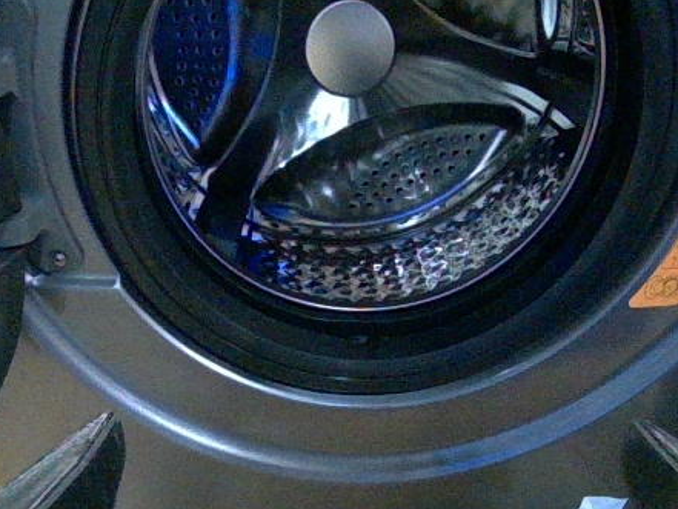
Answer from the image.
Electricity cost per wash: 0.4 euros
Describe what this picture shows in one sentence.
A close view into the open, empty metal drum of a grey front-loading washing machine, with a gripper's fingers at the bottom corners.
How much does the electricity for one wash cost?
0.4 euros
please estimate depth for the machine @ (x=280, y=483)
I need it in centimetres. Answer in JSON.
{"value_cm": 52.6}
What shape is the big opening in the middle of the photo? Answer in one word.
Round
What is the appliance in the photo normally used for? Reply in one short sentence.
It is used for washing clothes.
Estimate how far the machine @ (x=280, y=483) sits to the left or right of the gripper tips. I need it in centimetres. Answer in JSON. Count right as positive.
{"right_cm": -3.5}
